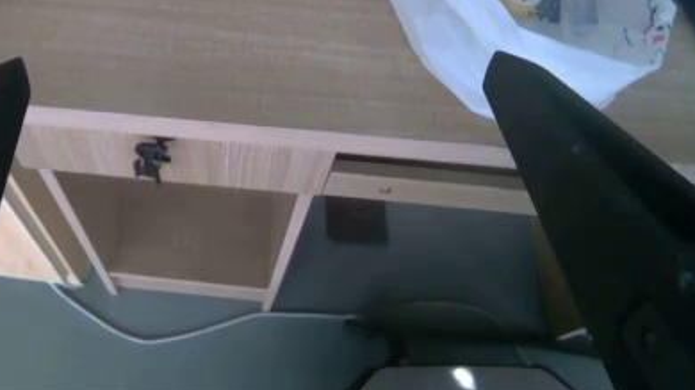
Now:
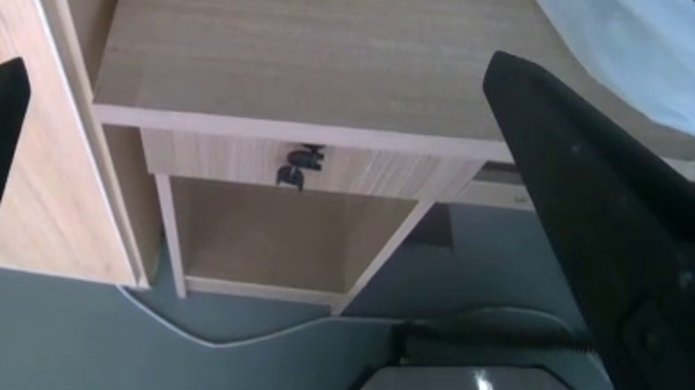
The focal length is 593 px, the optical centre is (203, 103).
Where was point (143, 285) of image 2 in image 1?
[73, 282]
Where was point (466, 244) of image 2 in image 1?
[399, 240]
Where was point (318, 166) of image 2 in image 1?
[166, 158]
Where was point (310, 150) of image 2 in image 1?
[157, 142]
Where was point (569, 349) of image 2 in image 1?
[497, 343]
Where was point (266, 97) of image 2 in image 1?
[104, 89]
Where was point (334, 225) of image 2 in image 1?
[261, 221]
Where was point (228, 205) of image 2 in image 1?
[157, 202]
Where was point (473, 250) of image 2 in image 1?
[406, 245]
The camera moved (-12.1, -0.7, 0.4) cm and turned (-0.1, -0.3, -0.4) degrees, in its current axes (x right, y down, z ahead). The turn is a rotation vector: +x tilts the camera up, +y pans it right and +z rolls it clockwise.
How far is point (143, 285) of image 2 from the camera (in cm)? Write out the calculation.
Same point in image 1: (73, 282)
Lens distortion: small
With the camera's turn undone = (73, 282) rotated by (0.1, 0.3, 0.4) degrees = (75, 280)
Shift in x = 75 − 143 = -68 px
Pixels from centre = 75 − 203 = -128 px
Depth = (focal length × move right − pixels from centre × move ahead) / shift = (593 × (-12.1) − (-128) × 0.4) / (-68) = (-7175.3 − (-51.2)) / (-68) = -7124.1 / (-68) = 104.8 cm
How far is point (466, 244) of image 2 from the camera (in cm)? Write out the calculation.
Same point in image 1: (399, 240)
Lens distortion: small
With the camera's turn undone = (399, 240) rotated by (0.1, 0.3, 0.4) degrees = (401, 241)
Shift in x = 401 − 466 = -65 px
Pixels from centre = 401 − 203 = 198 px
Depth = (focal length × move right − pixels from centre × move ahead) / shift = (593 × (-12.1) − 198 × 0.4) / (-65) = (-7175.3 − 79.2) / (-65) = -7254.5 / (-65) = 111.6 cm
